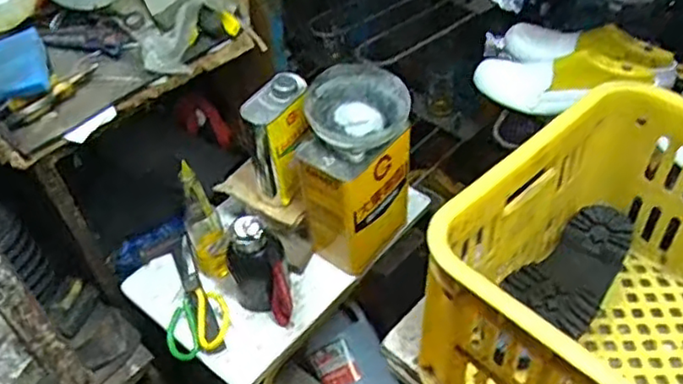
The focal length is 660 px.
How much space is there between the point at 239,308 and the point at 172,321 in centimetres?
10.4

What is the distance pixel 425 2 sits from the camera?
134.2cm

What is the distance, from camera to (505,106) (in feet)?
3.406

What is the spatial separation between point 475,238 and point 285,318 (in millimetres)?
438

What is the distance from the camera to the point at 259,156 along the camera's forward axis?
3.366 ft

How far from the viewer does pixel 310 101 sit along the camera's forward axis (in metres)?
0.974

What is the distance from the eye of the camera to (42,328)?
19.12 inches

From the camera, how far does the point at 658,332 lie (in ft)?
2.490

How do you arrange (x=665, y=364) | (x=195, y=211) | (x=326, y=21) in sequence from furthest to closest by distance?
(x=326, y=21) > (x=195, y=211) > (x=665, y=364)

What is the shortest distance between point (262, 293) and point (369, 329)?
31.3cm

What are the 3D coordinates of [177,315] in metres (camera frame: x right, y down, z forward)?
(-0.253, 0.191, 1.014)

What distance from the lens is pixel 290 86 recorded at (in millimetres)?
997

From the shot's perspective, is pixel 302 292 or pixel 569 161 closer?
pixel 569 161

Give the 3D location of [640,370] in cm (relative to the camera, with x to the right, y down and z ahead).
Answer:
(32.9, 19.6, 72.5)

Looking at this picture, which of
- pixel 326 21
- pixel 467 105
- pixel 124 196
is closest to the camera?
pixel 124 196

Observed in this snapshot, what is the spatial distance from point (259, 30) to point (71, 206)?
410 millimetres

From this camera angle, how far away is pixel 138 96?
975mm

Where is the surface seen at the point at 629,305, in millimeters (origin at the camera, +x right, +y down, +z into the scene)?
(343, 135, 784)

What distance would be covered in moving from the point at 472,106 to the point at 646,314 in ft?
2.399

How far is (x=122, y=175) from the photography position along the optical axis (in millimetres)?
1267

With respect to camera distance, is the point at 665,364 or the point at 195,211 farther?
the point at 195,211

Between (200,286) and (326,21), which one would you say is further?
(326,21)

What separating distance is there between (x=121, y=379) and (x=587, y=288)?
75.4cm
